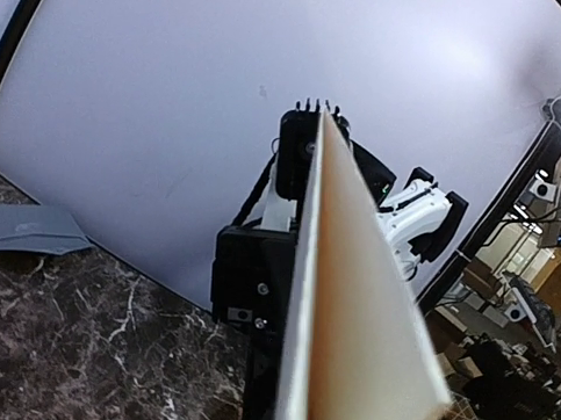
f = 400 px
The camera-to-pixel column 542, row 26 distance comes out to 63.2 cm.
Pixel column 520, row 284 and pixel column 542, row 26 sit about 53.0 cm from each other.
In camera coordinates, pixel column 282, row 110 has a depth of 69.0 cm.
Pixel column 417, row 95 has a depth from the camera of 68.2 cm.
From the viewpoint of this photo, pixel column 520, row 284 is 66.2 cm away.
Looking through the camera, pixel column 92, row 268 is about 61.9 cm away.
